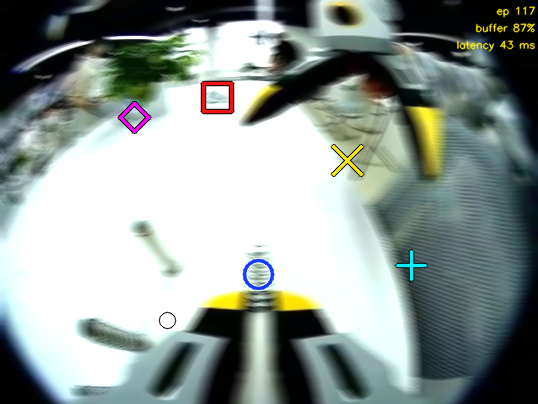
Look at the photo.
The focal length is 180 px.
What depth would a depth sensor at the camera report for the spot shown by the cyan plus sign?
14.5 centimeters
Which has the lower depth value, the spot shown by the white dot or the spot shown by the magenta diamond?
the spot shown by the white dot
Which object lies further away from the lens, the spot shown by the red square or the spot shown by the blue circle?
the spot shown by the red square
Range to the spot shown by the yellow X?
186.1 centimeters
